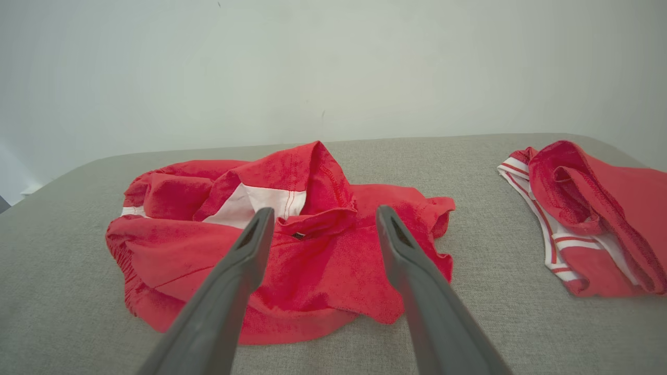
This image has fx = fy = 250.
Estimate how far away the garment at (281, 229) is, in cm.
20.3
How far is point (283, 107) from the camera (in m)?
0.614
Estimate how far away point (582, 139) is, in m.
0.412
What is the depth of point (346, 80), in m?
0.561
